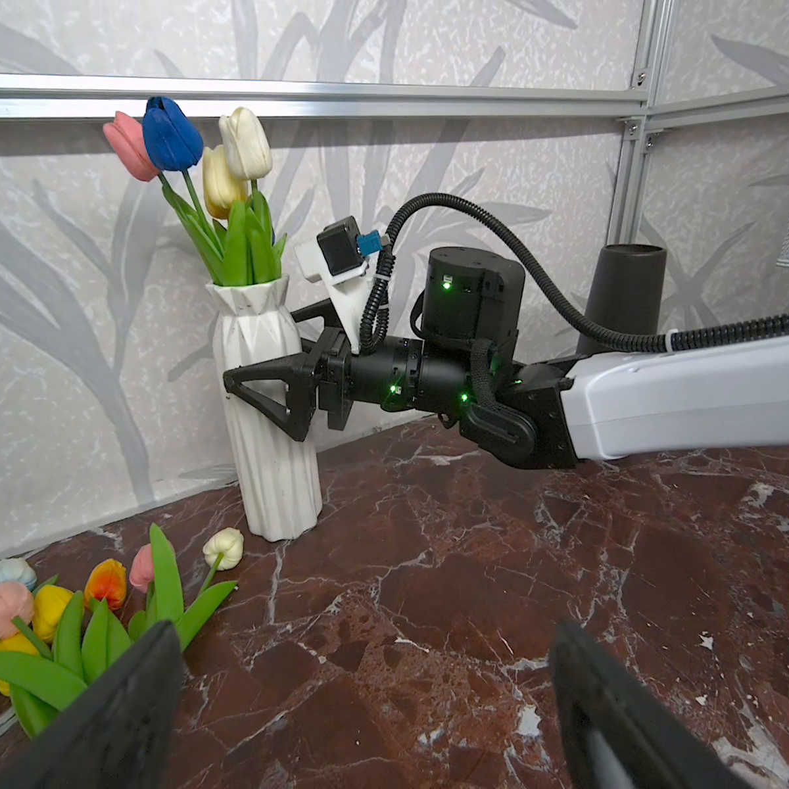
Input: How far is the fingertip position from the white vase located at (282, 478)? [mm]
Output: roughly 341 mm
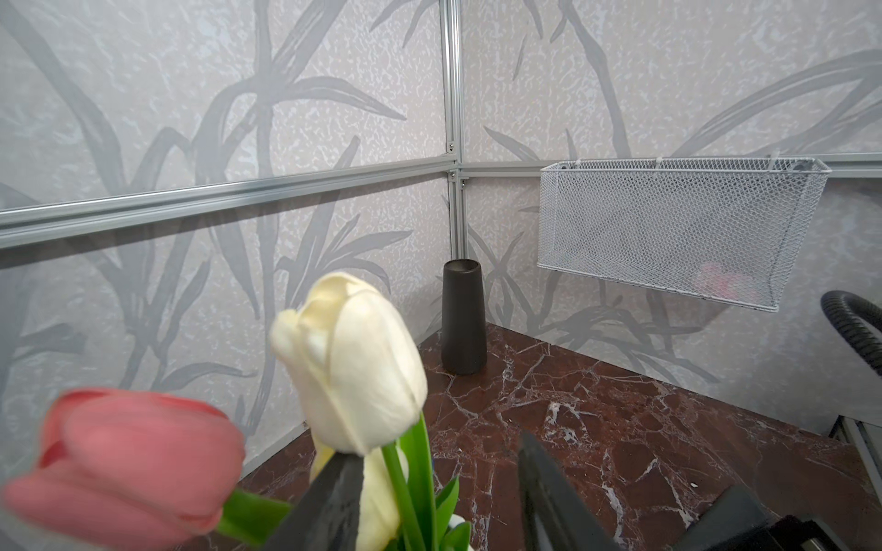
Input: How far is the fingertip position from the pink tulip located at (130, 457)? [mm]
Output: roughly 79 mm
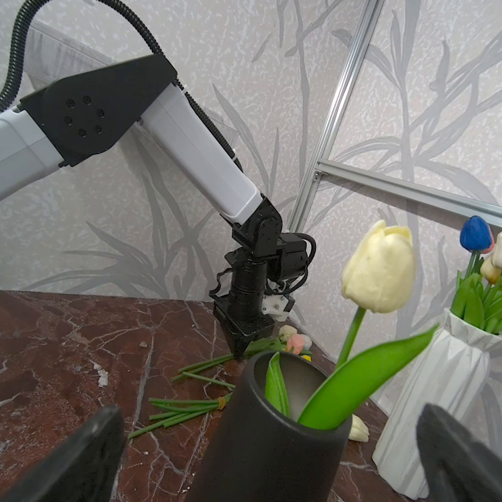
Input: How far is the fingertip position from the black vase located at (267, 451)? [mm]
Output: roughly 91 mm
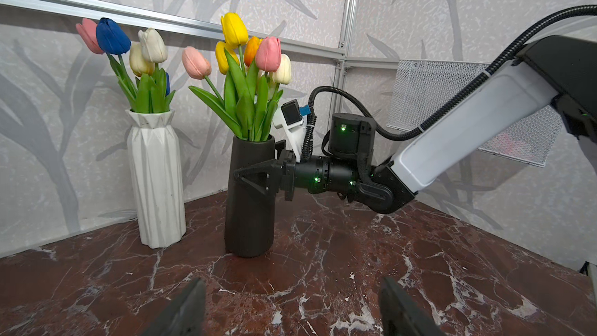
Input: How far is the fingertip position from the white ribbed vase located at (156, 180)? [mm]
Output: roughly 387 mm
